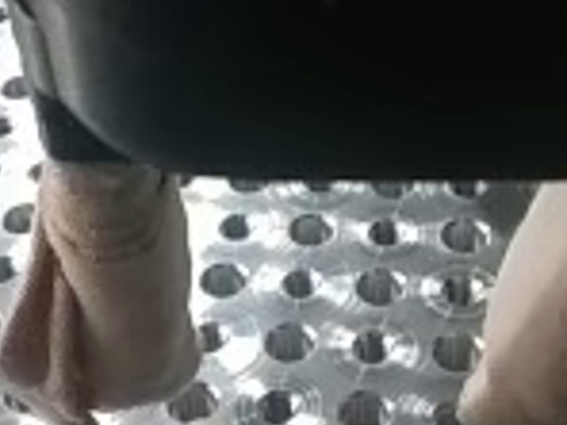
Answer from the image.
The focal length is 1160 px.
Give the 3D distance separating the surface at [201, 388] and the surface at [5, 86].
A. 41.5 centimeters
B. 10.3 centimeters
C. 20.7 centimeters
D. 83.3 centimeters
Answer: B
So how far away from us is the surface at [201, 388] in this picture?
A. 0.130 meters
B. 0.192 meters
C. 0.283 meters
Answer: B
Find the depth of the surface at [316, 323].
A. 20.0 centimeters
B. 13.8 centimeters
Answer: A
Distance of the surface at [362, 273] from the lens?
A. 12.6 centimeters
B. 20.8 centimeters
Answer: B
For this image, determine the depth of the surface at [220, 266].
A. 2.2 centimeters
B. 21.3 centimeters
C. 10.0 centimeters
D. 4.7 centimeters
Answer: B
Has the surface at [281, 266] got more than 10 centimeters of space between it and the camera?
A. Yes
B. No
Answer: A
